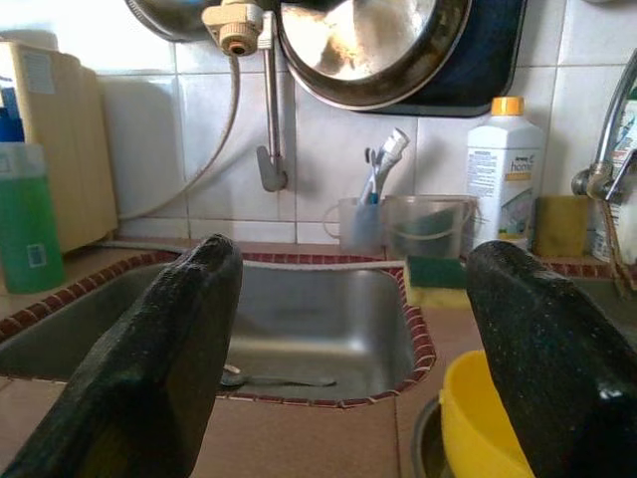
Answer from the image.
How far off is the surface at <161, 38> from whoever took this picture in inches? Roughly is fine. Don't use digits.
twenty-five inches
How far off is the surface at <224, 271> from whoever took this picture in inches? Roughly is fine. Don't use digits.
three inches
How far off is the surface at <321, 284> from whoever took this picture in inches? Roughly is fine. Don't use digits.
twenty-three inches
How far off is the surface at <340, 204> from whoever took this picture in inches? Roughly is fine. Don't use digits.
twenty-four inches
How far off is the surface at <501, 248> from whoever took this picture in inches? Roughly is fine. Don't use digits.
four inches
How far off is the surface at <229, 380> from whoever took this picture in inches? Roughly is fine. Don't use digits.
twenty-two inches
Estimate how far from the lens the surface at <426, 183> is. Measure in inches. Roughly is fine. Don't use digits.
twenty-five inches
